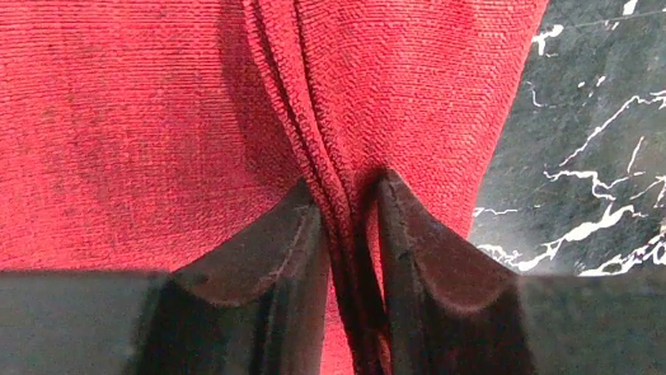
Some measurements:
Q1. Estimate the distance between the camera and the red cloth at (190, 1). I need it in m. Answer in a sentence.
A1. The red cloth at (190, 1) sits 0.110 m from the camera.

